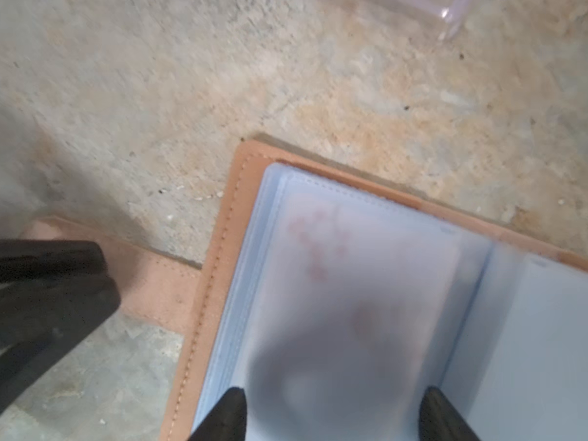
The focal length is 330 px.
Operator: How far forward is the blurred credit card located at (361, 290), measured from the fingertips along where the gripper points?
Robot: 23 millimeters
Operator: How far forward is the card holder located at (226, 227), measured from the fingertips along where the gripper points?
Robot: 31 millimeters
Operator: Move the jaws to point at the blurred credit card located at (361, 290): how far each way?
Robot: right 10 millimeters; up 20 millimeters
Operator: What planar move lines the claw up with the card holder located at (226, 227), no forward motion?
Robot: left 34 millimeters; up 37 millimeters
